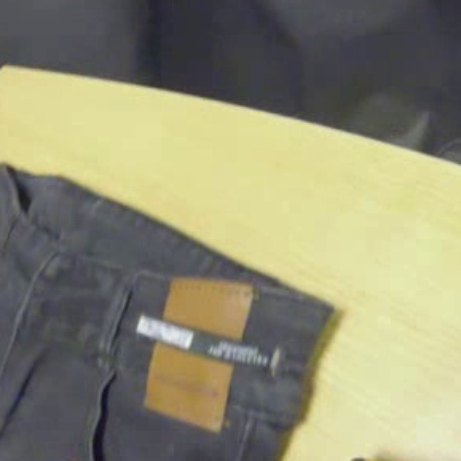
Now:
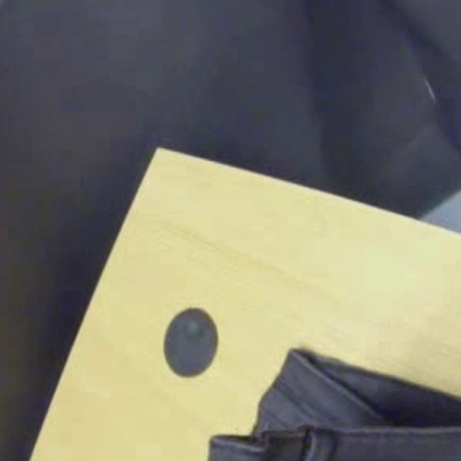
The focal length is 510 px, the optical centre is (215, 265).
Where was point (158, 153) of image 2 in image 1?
[3, 68]
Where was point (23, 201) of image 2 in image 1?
out of view
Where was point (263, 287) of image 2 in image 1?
[9, 144]
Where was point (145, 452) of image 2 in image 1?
out of view
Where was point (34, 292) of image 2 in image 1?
out of view
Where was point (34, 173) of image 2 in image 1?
out of view
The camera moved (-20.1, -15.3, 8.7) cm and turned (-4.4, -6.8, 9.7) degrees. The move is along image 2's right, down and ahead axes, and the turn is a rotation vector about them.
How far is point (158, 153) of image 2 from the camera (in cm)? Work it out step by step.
In image 1: (3, 68)
Lens distortion: too large to triangulate
Estimated depth ≈ 51.1 cm
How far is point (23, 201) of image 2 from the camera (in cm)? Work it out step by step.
In image 1: out of view, so can't triangulate
Estimated depth ≈ 45.5 cm
